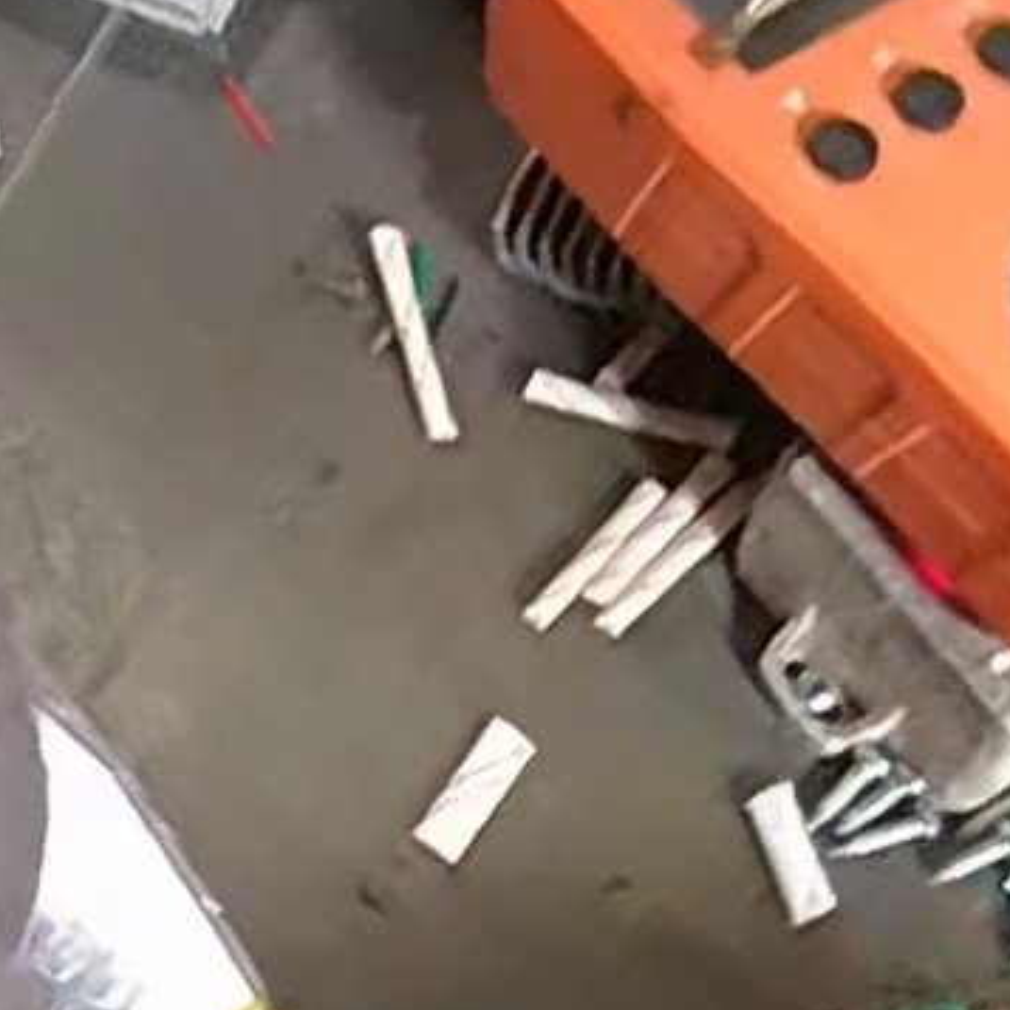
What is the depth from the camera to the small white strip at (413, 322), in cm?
28.1
